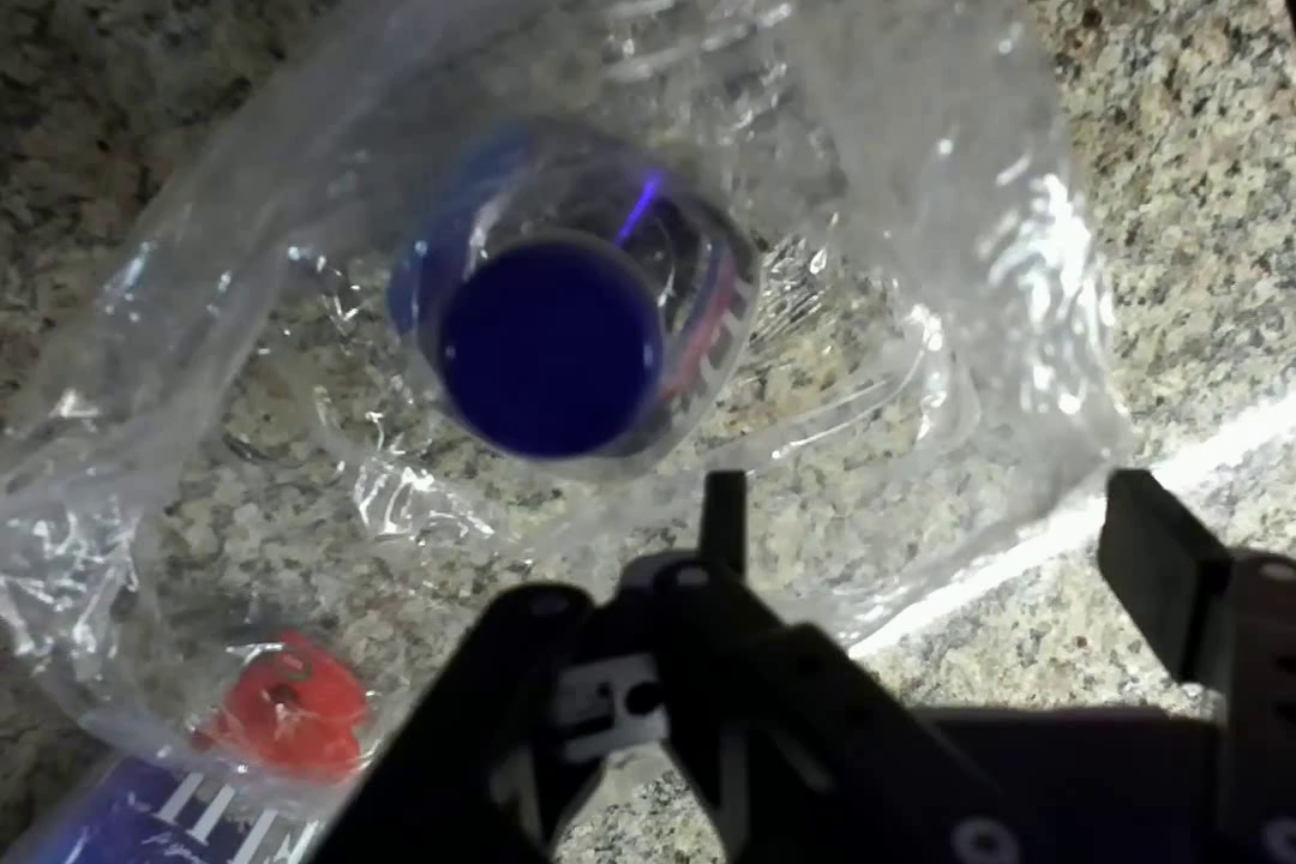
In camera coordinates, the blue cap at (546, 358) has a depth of 0.12 metres.
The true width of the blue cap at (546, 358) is 0.03 metres.
